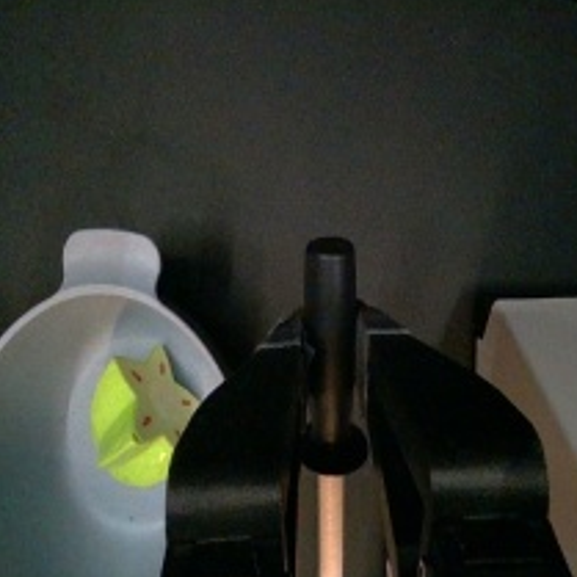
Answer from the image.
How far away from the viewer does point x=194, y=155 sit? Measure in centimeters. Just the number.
22.9
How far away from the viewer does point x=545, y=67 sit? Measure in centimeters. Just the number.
22.7
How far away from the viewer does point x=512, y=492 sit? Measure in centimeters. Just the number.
6.9
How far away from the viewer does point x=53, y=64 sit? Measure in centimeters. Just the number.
22.7
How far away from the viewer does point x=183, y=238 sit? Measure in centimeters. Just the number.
23.1
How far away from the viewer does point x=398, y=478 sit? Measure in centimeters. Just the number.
11.0
